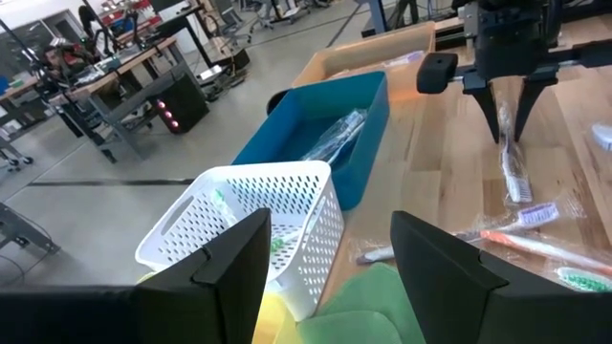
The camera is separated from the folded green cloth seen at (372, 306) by 0.9 feet.
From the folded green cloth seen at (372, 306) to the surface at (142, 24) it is 13.9 feet.
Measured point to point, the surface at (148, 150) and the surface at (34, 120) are 9.9 feet apart.
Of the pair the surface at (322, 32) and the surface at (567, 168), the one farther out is the surface at (322, 32).
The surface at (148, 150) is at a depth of 11.1 feet.
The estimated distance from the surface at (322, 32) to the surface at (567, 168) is 15.7 feet.
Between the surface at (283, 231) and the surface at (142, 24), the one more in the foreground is the surface at (283, 231).
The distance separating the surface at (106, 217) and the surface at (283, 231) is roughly 9.0 feet.
